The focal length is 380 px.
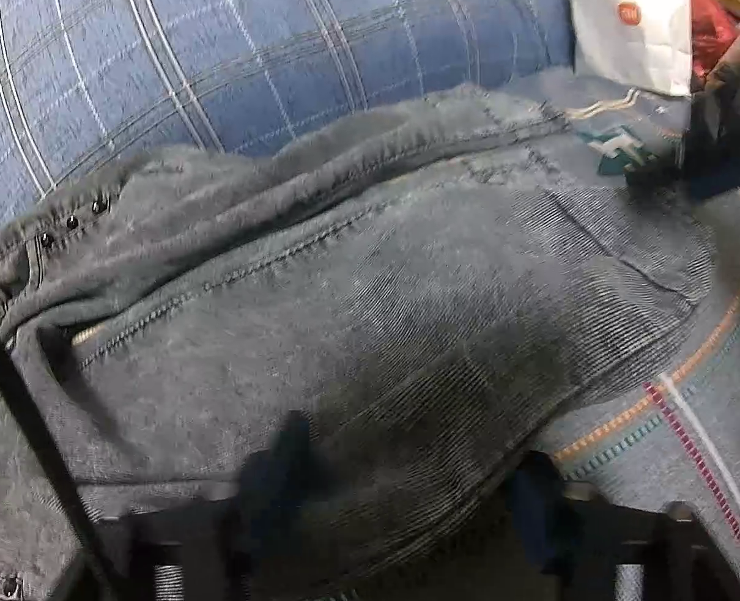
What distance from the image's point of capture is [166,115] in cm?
27.9

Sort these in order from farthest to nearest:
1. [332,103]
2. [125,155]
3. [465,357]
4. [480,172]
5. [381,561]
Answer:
[332,103], [125,155], [480,172], [465,357], [381,561]

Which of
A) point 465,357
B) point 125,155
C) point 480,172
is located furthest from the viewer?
point 125,155

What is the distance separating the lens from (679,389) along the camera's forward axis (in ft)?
0.408

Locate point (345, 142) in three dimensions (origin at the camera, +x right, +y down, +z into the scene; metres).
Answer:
(-0.017, -0.101, 0.225)

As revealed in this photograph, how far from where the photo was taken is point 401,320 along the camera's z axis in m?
0.160

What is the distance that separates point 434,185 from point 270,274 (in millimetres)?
111

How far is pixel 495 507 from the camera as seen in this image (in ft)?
0.373

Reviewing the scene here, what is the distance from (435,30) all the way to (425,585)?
0.474 meters

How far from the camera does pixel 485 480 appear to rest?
0.113 metres

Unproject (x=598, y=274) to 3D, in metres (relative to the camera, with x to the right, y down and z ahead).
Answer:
(0.114, -0.014, 0.163)

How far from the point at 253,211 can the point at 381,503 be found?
0.531 ft

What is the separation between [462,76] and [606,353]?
38.5cm

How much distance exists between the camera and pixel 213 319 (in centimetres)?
17.8

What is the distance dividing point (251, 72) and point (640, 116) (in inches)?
15.29

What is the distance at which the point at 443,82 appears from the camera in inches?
15.00

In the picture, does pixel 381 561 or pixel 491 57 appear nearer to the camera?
pixel 381 561

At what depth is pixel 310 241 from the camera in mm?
204

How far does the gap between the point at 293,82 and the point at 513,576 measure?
0.402 m

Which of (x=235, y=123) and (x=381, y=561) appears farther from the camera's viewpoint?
(x=235, y=123)

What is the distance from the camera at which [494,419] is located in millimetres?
125

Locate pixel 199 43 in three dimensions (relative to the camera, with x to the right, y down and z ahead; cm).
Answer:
(-16.2, -24.0, 26.2)

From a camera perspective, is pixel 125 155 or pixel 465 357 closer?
pixel 465 357
